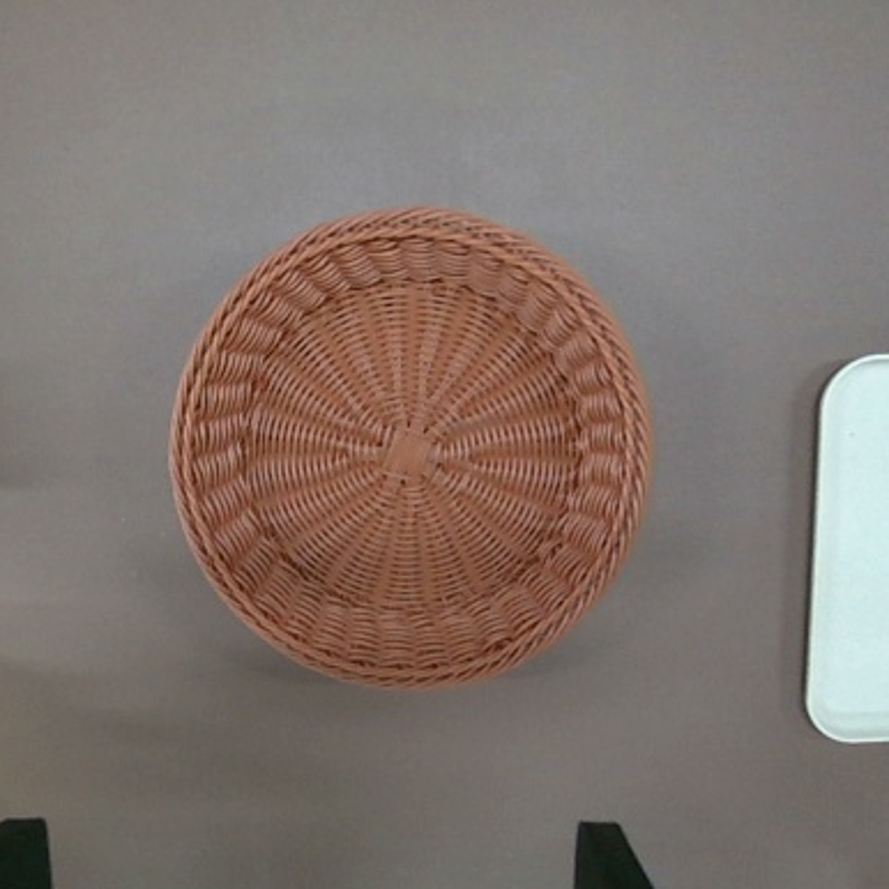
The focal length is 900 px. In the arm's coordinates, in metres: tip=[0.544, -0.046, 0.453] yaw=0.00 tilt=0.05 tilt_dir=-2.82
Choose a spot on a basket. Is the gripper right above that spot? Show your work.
Basket: pixel (408, 445)
Where the gripper would land: (398, 506)
Gap right in the image ≈ 0.007 m
Gap up in the image ≈ 0.040 m
Image right, in the arm's axes = (cos(yaw), sin(yaw)) = (cos(0.00), sin(0.00)) = (1.000, 0.000)
Image up, in the arm's axes = (-sin(yaw), cos(yaw)) = (0.000, 1.000)
Move = gap right * image right + gap up * image up = 0.007 * (1.000, 0.000) + 0.040 * (0.000, 1.000) = (0.007, 0.040) m
New position = tip + move = (0.544, -0.046) + (0.007, 0.040) = (0.551, -0.006) m
Length of the move = sqrt(0.007^2 + 0.040^2) = 0.041 m
Lined up (within 0.02 m)? 0.041 >= 0.02, so no
